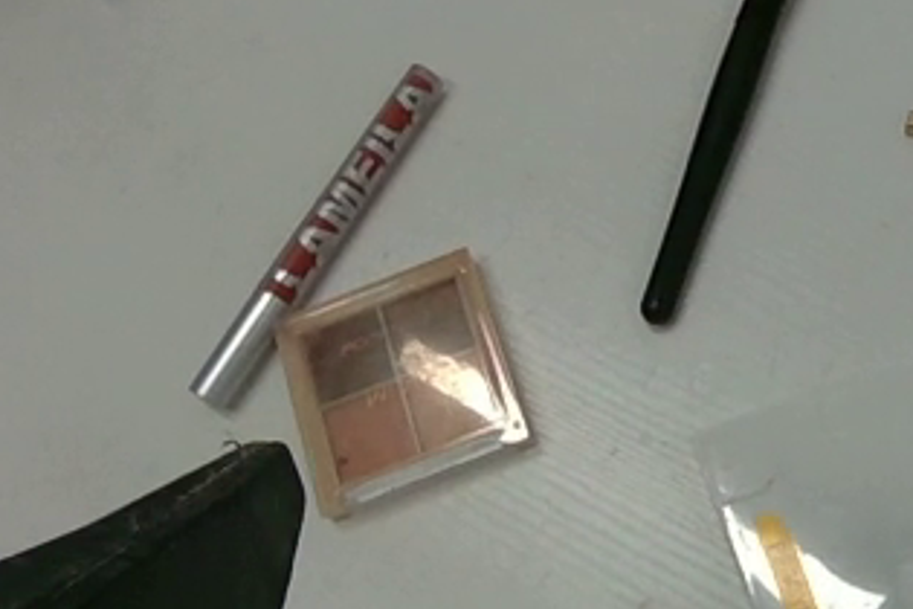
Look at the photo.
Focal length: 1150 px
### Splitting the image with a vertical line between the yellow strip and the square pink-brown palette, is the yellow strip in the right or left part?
right

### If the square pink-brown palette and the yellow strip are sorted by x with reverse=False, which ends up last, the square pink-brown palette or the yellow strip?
the yellow strip

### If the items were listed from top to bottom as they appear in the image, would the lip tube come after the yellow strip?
no

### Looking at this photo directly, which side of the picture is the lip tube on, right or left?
left

